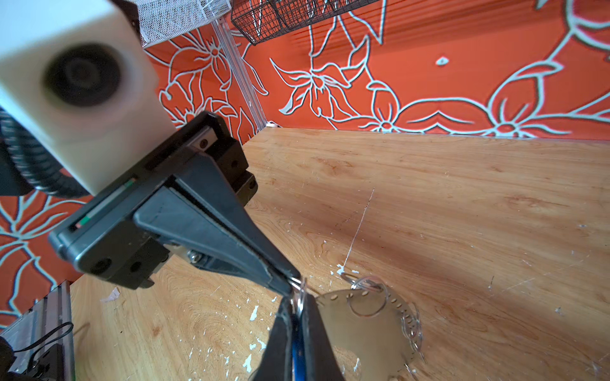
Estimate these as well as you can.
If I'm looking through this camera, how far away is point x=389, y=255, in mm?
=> 312 millimeters
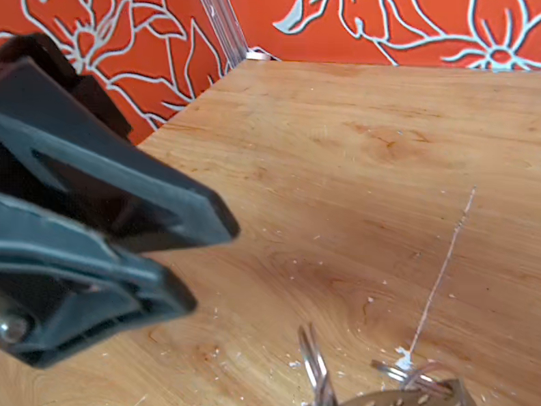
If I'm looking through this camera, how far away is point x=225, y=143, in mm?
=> 663 millimeters
